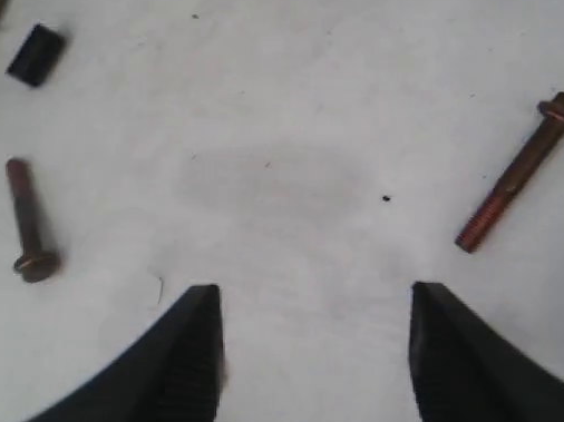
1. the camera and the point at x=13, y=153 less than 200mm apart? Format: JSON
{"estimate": false}
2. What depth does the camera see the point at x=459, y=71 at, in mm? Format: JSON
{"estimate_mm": 249}
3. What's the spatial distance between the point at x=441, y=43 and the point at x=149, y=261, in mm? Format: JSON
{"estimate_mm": 180}
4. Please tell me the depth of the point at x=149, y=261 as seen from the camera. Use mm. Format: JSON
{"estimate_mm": 287}
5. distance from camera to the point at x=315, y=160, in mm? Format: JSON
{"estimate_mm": 266}
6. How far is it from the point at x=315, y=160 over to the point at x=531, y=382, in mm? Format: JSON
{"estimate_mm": 195}
